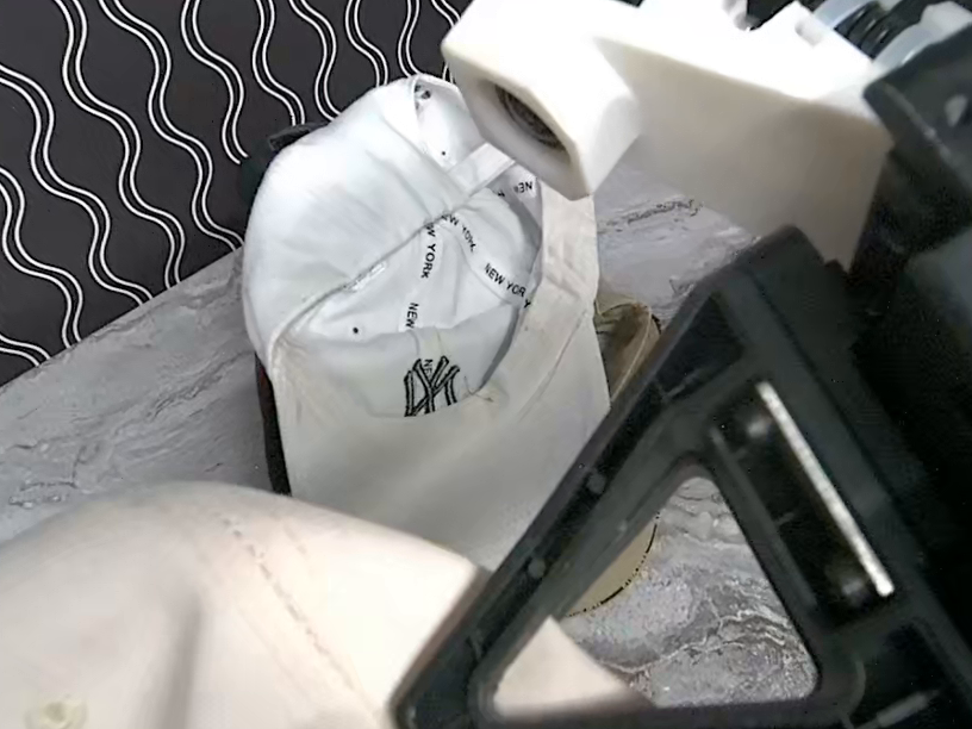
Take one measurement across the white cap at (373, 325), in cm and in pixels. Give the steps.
True size ≈ 17.0 cm
Edges: (249, 336), (592, 307)
Size in the image = √((592 − 249)² + (336 − 307)²) = 344 px
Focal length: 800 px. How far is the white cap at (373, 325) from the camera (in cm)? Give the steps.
Distance = focal length × true size / size in the image = 800 × 17.0 / 344 = 39.5 cm
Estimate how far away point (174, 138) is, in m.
0.566
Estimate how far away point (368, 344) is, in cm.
38.7
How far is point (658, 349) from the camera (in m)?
0.112
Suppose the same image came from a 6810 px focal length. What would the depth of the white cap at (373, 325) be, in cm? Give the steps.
Distance = focal length × true size / size in the image = 6810 × 17.0 / 344 = 336.5 cm
